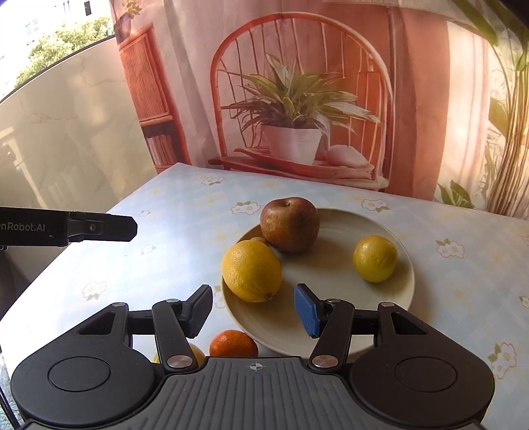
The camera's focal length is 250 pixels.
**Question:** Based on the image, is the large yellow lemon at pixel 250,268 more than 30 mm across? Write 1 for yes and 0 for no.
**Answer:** 1

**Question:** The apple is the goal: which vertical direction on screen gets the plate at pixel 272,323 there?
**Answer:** up

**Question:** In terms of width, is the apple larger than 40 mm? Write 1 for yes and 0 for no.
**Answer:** 1

